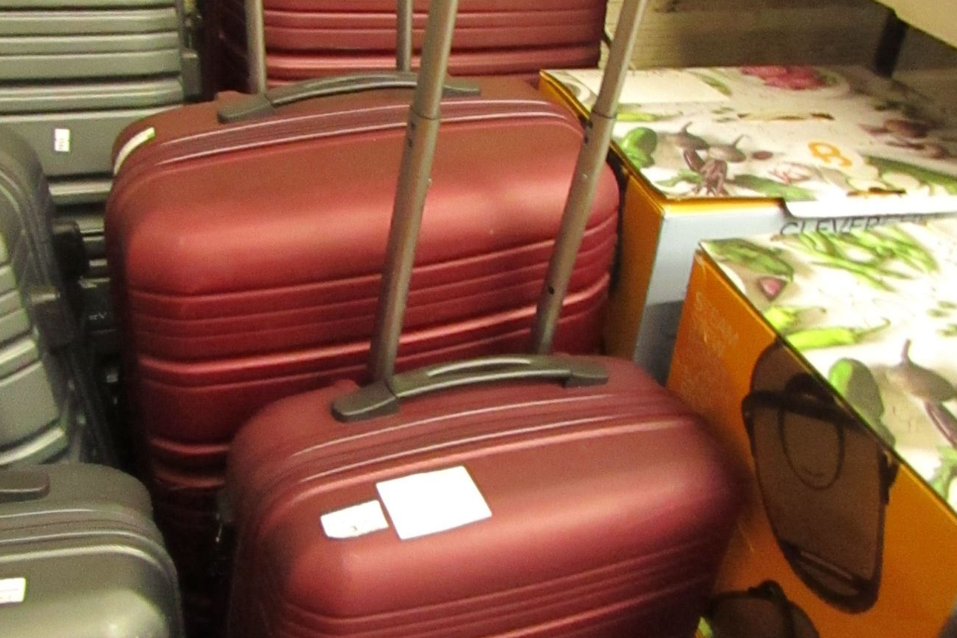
Q: Distance between the black suitcase handle grip at pixel 467,376 and the silver telescopic handle at pixel 623,37 please
Roughly is fine.
A: 25 cm.
Q: What depth would a depth sensor at the camera report for point 438,426? Roughly is fine.
A: 90 cm.
Q: How far away from the viewer does the black suitcase handle grip at pixel 467,376 sit? Roughly is fine.
A: 94 cm.
Q: I'm wondering how far point 434,557 is from the large maroon suitcase at pixel 465,508. Roughly is fine.
A: 4 cm.
Q: depth of the large maroon suitcase at pixel 465,508
Roughly is fine.
A: 86 cm.
Q: Does point 840,183 lie farther from the camera than point 660,419? (Y/N)
A: Y.
